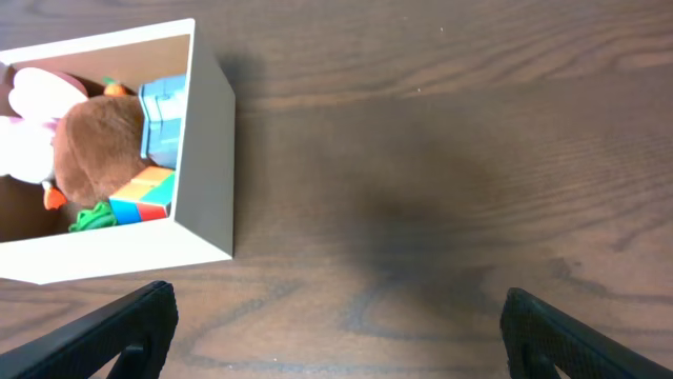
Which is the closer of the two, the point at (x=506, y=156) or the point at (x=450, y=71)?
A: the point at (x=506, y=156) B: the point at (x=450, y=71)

A

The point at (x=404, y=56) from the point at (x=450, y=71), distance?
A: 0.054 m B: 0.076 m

A

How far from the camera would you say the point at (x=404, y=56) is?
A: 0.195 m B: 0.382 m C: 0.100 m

B

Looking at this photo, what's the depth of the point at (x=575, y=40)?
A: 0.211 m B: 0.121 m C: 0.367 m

C

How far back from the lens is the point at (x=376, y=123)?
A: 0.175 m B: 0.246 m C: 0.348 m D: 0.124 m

C

